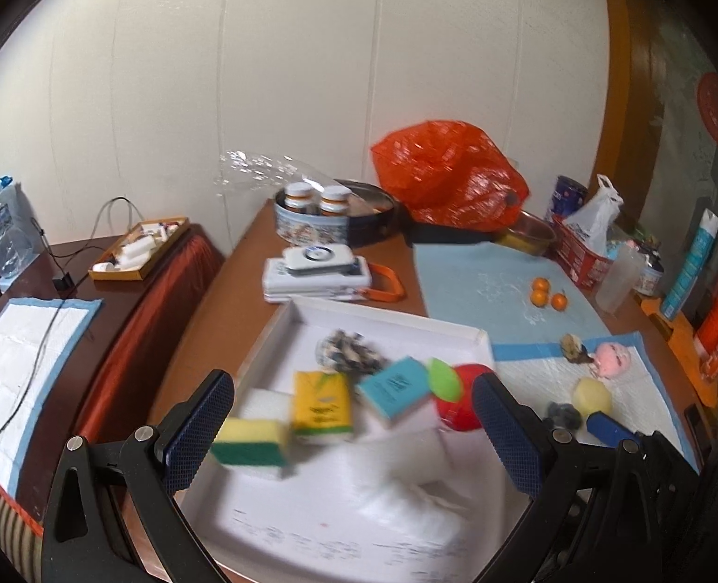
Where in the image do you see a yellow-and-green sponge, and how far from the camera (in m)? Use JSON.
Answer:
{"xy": [251, 442], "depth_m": 0.180}

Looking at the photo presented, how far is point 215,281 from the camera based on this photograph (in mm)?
426

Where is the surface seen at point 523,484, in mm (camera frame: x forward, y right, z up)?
(60, 49, -57)

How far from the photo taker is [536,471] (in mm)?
56

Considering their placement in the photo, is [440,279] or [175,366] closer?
[175,366]

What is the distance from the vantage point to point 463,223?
532 mm

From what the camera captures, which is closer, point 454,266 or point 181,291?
point 454,266

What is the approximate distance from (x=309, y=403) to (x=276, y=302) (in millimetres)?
189

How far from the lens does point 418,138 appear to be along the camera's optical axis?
52.3 centimetres

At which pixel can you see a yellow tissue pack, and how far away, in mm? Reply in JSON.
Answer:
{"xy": [321, 407], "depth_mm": 247}

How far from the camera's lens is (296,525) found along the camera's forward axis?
17.6 centimetres

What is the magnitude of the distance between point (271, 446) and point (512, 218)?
0.569 metres

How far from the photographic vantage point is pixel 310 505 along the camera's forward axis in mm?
193

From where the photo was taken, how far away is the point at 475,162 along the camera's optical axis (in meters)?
0.491

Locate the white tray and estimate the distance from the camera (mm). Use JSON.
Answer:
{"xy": [389, 321], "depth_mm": 350}

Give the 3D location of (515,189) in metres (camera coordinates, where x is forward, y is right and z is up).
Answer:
(0.490, 0.314, 0.206)

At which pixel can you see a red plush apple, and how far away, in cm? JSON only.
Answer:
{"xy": [463, 403], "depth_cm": 23.5}

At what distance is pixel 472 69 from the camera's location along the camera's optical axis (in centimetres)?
53.7

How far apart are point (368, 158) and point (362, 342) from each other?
1.759 feet

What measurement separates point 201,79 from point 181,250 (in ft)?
1.566

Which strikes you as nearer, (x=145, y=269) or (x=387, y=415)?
(x=387, y=415)

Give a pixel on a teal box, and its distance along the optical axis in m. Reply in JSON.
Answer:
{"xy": [396, 386], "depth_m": 0.272}
